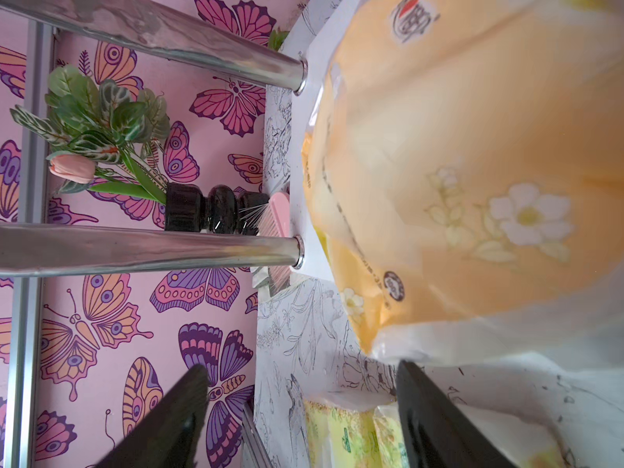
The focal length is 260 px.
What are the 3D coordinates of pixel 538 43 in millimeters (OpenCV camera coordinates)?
(63, -49, 74)

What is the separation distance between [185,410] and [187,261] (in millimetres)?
143

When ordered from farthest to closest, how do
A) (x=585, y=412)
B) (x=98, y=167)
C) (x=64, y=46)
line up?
(x=64, y=46) → (x=98, y=167) → (x=585, y=412)

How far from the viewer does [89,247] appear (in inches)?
6.80

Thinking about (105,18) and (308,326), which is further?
(308,326)

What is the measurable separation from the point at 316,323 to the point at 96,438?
50.9 cm

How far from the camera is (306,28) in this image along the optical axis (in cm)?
40.3

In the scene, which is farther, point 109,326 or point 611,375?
point 109,326

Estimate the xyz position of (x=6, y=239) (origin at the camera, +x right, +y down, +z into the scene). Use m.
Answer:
(-0.188, 0.003, 0.154)

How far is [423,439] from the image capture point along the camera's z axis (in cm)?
8.2

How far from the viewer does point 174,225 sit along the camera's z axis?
17.24 inches

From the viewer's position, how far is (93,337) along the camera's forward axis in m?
0.485

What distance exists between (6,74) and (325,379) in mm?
687

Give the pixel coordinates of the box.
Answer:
[502, 183]

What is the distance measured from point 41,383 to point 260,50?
2.068ft

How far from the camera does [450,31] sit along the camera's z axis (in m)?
0.088

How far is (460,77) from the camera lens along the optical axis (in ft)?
0.282

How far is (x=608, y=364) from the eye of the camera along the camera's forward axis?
12.2cm
